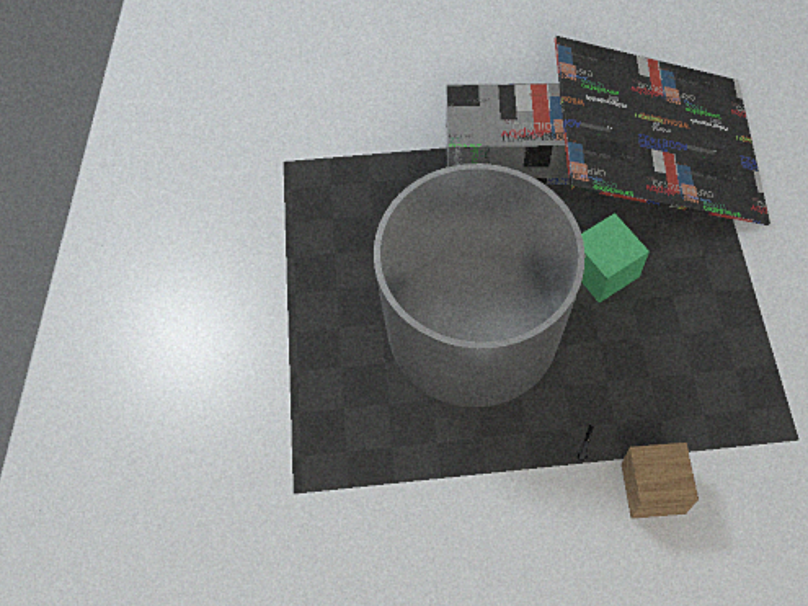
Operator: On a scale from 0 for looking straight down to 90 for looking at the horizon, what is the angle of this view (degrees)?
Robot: 26
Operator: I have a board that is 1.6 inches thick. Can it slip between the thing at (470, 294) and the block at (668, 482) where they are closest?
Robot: yes
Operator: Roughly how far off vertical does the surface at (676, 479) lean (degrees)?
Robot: 90
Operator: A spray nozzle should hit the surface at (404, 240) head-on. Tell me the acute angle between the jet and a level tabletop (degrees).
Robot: 2
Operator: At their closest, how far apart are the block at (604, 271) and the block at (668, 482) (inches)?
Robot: 5.0
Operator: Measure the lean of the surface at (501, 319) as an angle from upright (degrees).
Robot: 90
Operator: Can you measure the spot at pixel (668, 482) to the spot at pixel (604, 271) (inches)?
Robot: 6.3
